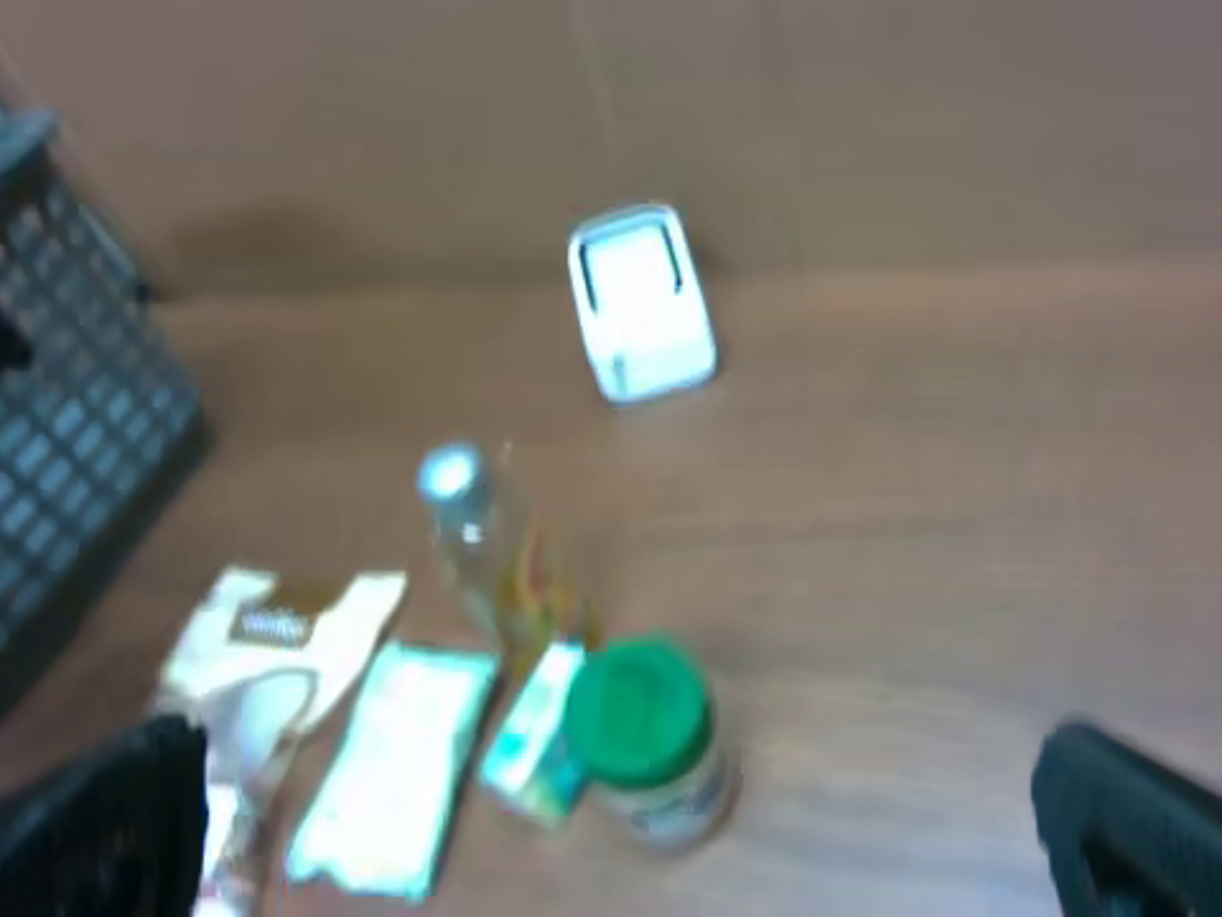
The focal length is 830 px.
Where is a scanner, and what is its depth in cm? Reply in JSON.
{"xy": [642, 304], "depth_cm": 60.1}
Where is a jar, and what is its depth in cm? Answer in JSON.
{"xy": [647, 727], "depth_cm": 35.4}
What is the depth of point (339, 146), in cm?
76.7
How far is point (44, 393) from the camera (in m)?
0.584
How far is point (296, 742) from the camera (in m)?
0.489
